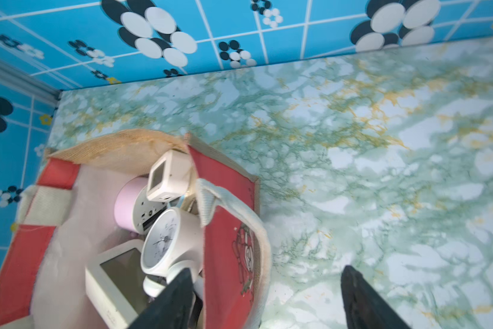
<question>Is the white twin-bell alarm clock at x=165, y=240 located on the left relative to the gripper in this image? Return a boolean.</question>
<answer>True</answer>
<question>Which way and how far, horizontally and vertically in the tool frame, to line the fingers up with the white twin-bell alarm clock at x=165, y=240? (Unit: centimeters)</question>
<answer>Shift 11.2 centimeters left and 9.5 centimeters down.</answer>
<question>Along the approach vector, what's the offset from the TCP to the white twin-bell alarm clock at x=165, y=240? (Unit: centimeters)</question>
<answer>Close to 11.5 centimeters.</answer>
